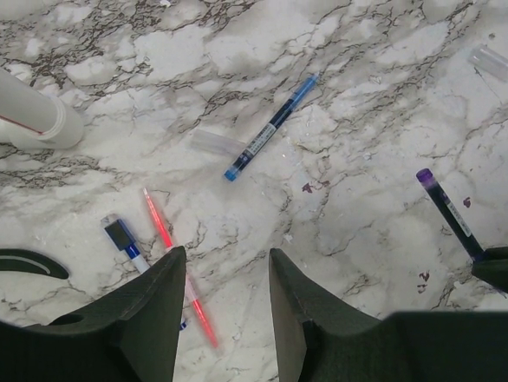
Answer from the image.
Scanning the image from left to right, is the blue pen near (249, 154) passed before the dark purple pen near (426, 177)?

yes

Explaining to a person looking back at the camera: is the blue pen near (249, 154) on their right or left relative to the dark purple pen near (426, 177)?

right

